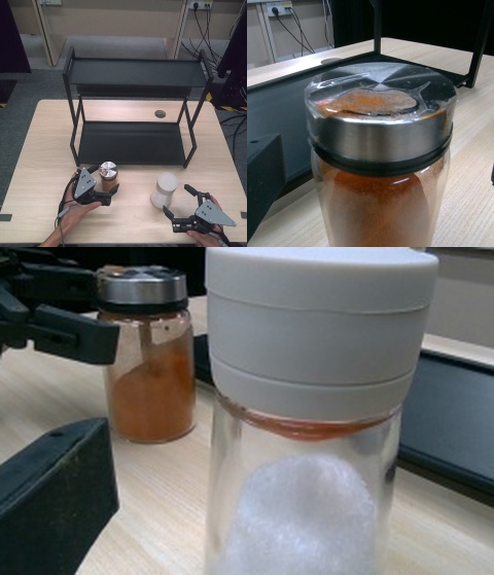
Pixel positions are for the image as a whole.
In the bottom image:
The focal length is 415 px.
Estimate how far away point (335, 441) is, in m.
0.10
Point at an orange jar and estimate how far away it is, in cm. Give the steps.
Position in the image: (151, 353)
Endpoints: (139, 267), (158, 444)
Size in the image = sqrt((158 - 139)^2 + (444 - 267)^2) = 178 px
Actual size: about 11.6 cm
Distance = focal length * actual size / size in the image = 415 * 11.6 / 178 = 27.0 cm
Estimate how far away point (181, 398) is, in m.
0.28
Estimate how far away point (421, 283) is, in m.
0.09
